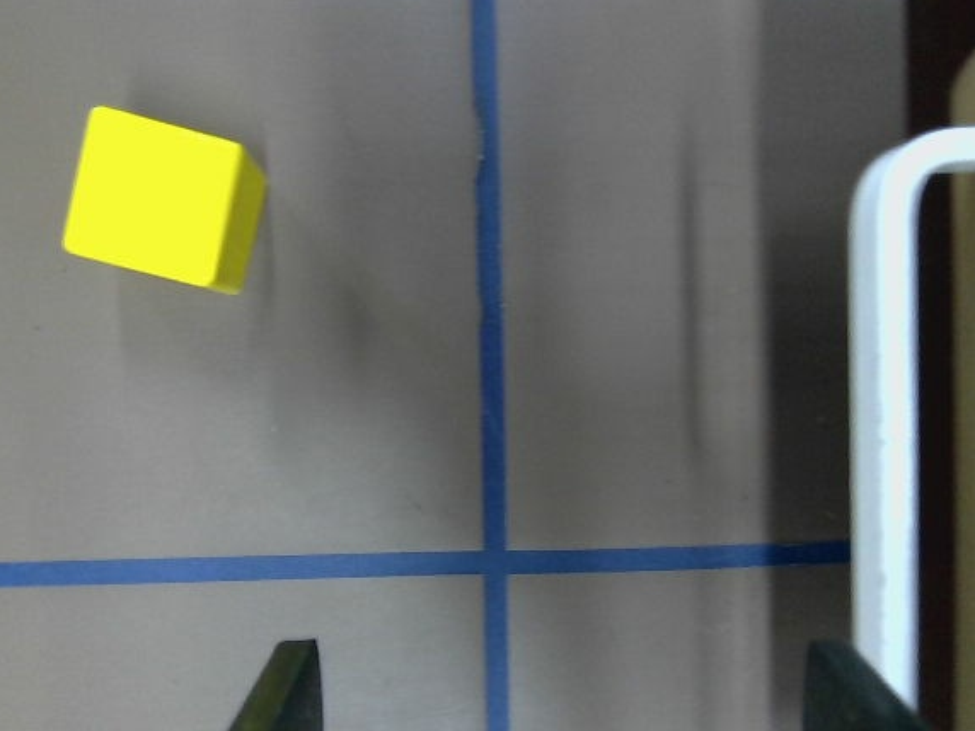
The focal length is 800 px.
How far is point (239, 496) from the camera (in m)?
0.317
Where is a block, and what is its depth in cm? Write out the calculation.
Pixel: (166, 200)
Opposite edges: (76, 177), (256, 222)
Size in the image = sqrt((256 - 76)^2 + (222 - 177)^2) = 186 px
Real size ≈ 6.2 cm
Depth = focal length * real size / size in the image = 800 * 6.2 / 186 = 26.7 cm
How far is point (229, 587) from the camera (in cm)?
32.1
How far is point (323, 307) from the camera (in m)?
0.312
